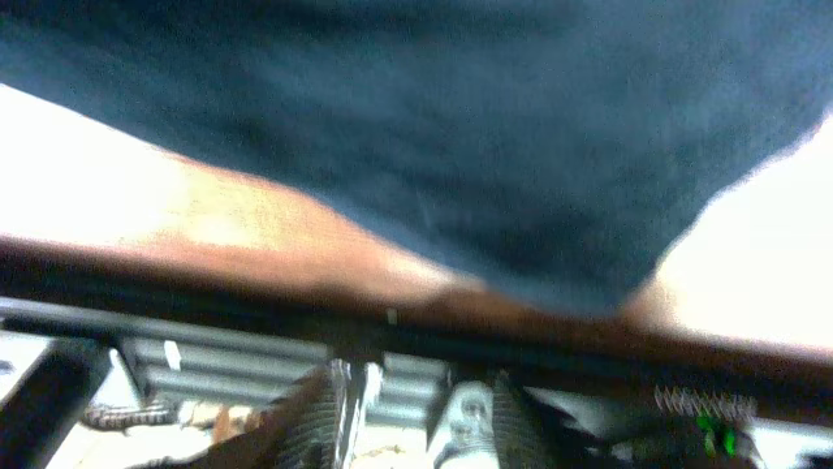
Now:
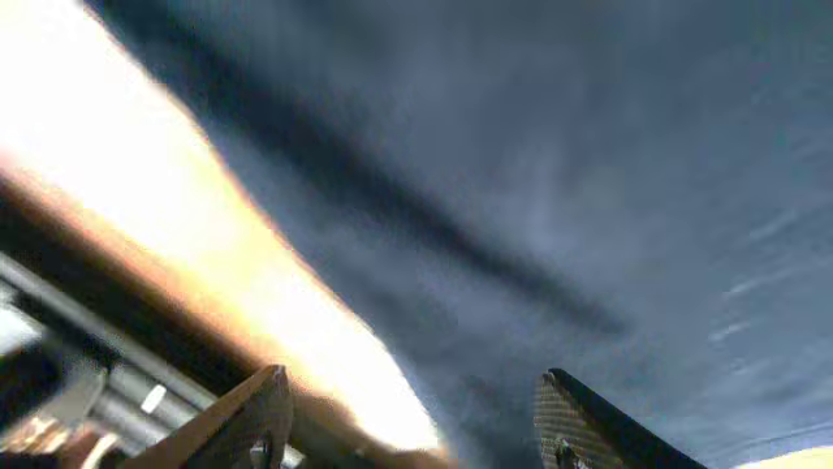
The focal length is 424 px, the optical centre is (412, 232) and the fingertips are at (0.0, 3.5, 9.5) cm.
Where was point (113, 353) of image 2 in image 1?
[112, 334]
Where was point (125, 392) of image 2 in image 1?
[149, 359]
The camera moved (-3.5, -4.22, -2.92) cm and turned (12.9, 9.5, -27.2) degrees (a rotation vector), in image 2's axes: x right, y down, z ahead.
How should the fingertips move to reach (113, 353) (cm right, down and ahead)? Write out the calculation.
In image 1: (112, 334)
Lens distortion: small
With the camera's turn undone = (112, 334) rotated by (-12.9, -9.5, 27.2) degrees = (-67, 259)
Disparity in x = -67 - 113 = -180 px
Pixels from centre = -67 - 412 = -479 px
Depth = (focal length × move right - pixels from centre × move ahead) / disparity = (424 × (-3.5) - (-479) × (-2.92)) / (-180) = (-1484 - 1398.68) / (-180) = -2882.68 / (-180) = 16.0 cm
Right of the camera = (x - centre x) × depth / focal length = (113 - 412) × 16.0 / 424 = -11.3 cm
Down from the camera = (y - centre y) × depth / focal length = (353 - 232) × 16.0 / 424 = 4.6 cm
Offset = (right, down, depth) - fingertips = (-11.3, 4.6, 16.0) - (0.0, 3.5, 9.5) = (-11.3, 1.1, 6.5) cm
Would closing now pinch that exact spot? no
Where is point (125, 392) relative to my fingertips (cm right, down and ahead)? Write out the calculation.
In image 1: (149, 359)
Lens distortion: small
With the camera's turn undone = (149, 359) rotated by (-12.9, -9.5, 27.2) degrees = (-44, 306)
Disparity in x = -44 - 125 = -169 px
Pixels from centre = -44 - 412 = -456 px
Depth = (focal length × move right - pixels from centre × move ahead) / disparity = (424 × (-3.5) - (-456) × (-2.92)) / (-169) = (-1484 - 1331.52) / (-169) = -2815.52 / (-169) = 16.7 cm
Right of the camera ≈ -11.5 cm
Down from the camera ≈ 6.3 cm
Offset = (right, down, depth) - fingertips = (-11.5, 6.3, 16.7) - (0.0, 3.5, 9.5) = (-11.5, 2.8, 7.2) cm
Would closing now pinch that exact spot? no
